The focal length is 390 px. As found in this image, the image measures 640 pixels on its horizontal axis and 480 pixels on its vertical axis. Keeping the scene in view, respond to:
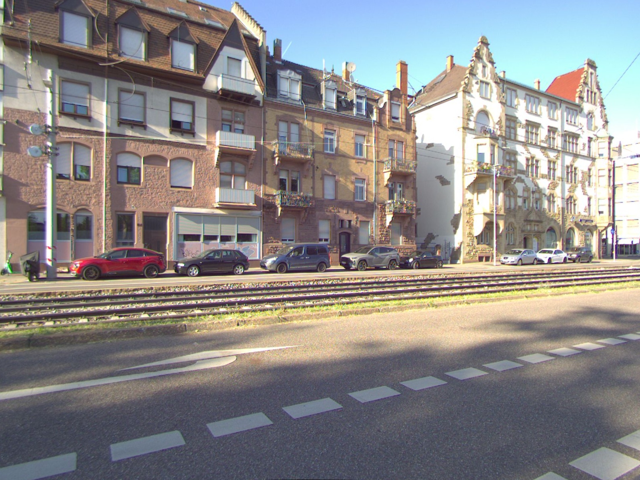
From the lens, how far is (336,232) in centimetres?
3115

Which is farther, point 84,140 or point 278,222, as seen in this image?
point 278,222

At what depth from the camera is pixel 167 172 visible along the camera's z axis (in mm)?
24607

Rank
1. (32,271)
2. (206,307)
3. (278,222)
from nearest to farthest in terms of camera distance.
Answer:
(206,307) → (32,271) → (278,222)

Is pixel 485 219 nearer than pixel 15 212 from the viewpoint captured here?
No

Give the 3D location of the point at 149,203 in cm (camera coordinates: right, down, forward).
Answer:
(-1046, -216, 2395)

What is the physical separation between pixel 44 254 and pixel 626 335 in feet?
71.1

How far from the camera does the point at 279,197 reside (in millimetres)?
27570

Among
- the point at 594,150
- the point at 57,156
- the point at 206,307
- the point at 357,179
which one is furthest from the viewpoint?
the point at 594,150

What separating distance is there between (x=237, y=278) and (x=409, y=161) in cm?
2259

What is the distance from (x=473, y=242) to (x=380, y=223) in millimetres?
11981

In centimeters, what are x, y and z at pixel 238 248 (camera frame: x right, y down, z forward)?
(-565, 55, 2699)

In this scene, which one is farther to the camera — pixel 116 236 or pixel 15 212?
pixel 116 236

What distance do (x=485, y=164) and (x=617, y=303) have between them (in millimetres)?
30624

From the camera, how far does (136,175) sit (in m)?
24.0

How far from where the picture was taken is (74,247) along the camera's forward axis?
870 inches

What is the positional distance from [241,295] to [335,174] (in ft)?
66.8

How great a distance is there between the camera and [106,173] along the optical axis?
2275 cm

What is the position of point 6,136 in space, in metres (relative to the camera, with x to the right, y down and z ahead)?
(-16.49, -5.22, 20.36)

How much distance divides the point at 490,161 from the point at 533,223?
36.6ft

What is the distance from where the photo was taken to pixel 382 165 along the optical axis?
110 ft

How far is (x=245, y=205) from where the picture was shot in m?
27.1

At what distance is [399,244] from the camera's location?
3429 cm
